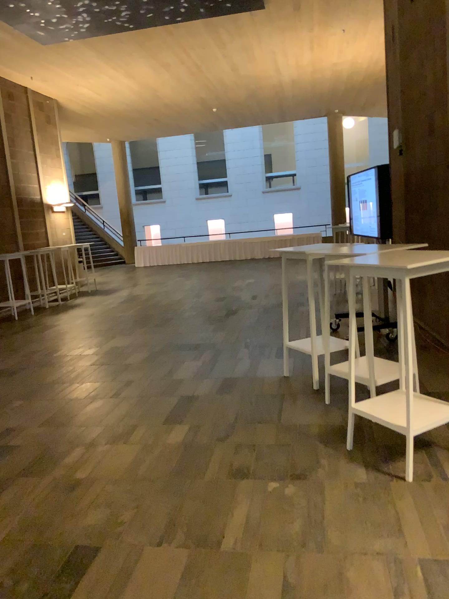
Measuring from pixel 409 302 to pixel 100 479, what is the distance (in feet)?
6.93

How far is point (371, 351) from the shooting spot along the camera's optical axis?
3.45 m

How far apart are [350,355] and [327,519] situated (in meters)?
1.35

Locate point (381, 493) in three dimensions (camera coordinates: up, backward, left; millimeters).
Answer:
(-1038, -2568, -816)

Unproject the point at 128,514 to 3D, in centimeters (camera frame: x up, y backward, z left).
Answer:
(-115, -257, 49)

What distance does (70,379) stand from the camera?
16.2ft

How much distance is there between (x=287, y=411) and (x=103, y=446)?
4.48 ft

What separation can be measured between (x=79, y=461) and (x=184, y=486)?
832 millimetres

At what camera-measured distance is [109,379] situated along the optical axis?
487cm

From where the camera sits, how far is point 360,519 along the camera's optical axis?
93.1 inches

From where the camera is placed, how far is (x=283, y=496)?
2.63 m

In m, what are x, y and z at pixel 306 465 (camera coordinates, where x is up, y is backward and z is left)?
(-1.02, -2.93, -0.49)

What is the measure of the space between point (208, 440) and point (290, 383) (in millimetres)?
1218

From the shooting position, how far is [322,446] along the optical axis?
3148mm

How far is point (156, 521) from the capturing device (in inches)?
98.2

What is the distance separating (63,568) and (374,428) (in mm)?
2113

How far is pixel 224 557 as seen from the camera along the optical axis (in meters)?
2.20

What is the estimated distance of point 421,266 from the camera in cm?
259
